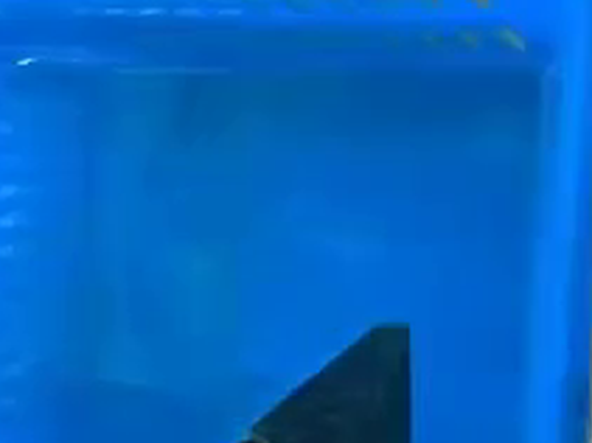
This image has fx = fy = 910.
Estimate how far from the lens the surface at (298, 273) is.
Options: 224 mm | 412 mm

224 mm

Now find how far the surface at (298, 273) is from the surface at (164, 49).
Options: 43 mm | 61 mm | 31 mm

61 mm

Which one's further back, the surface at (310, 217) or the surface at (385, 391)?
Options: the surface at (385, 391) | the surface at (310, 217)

the surface at (310, 217)

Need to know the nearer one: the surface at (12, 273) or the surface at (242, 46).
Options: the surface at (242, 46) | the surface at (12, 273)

the surface at (242, 46)

